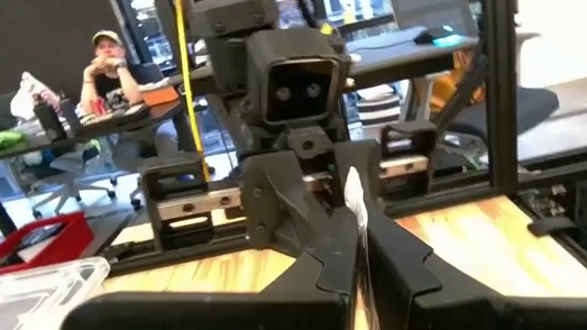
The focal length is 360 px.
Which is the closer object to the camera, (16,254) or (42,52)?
(16,254)

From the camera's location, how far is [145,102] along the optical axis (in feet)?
6.40

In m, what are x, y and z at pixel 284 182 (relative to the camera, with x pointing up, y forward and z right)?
(-0.009, 0.197, -0.004)

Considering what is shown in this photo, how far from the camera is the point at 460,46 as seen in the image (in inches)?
33.47

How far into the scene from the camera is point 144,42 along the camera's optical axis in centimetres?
301.6

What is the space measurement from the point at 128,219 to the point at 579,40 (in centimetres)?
366.1

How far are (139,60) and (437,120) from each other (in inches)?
117.24

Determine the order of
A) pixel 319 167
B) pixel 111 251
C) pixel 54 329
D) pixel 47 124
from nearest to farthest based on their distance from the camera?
pixel 319 167, pixel 54 329, pixel 111 251, pixel 47 124

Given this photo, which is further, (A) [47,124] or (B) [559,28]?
(B) [559,28]

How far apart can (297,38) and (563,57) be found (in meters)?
3.48

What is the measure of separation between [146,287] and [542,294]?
0.56m

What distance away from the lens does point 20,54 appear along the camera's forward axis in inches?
115.15

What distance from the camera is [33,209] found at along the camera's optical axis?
2.98m

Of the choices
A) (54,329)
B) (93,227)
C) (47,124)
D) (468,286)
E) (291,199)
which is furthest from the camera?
(93,227)

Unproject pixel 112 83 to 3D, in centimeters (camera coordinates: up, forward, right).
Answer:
(48.5, 221.1, -107.0)

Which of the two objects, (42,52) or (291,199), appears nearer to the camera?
(291,199)

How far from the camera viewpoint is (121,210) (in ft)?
8.88

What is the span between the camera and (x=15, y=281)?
38.9 cm

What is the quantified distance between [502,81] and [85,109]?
2.06 metres

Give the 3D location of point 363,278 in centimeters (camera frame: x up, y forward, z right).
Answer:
(-2.9, 9.0, 1.8)

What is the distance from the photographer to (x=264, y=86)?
0.21 metres

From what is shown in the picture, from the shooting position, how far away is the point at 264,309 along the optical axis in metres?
0.04

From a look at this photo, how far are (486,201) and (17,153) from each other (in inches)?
81.07
